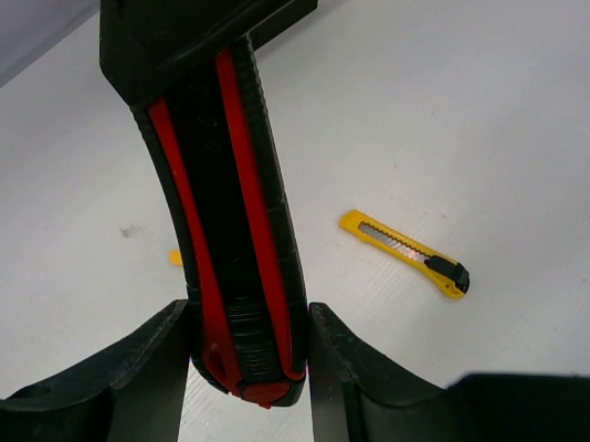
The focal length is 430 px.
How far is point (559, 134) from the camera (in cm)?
42.4
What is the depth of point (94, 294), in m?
0.406
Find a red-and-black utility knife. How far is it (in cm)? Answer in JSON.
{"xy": [199, 112], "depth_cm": 10.1}
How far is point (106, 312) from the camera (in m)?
0.400
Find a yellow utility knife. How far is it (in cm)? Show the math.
Pixel: (445, 272)
Edges: (349, 212), (468, 289)
Apparent size = sqrt((468 - 349)^2 + (289 - 212)^2) = 142 px
True size ≈ 12.4 cm
Depth = focal length * true size / apparent size = 430 * 12.4 / 142 = 37.5 cm
